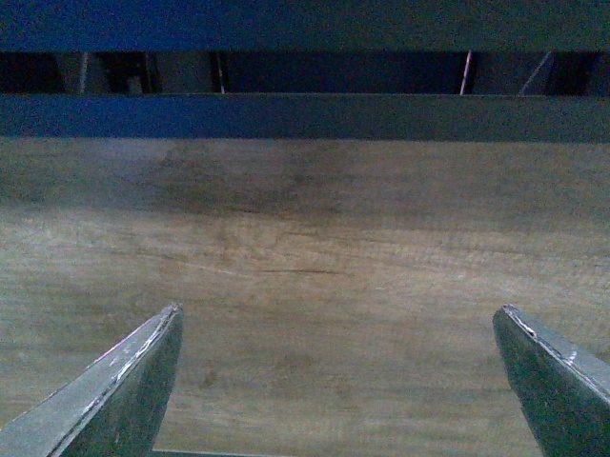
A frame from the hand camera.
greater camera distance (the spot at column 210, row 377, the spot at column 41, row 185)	The spot at column 210, row 377.
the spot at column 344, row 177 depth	23.6 cm.
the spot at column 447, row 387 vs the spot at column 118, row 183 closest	The spot at column 118, row 183.
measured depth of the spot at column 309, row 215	25.1 cm.
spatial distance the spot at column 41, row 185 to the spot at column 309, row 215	18.2 cm.
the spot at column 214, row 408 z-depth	36.5 cm.
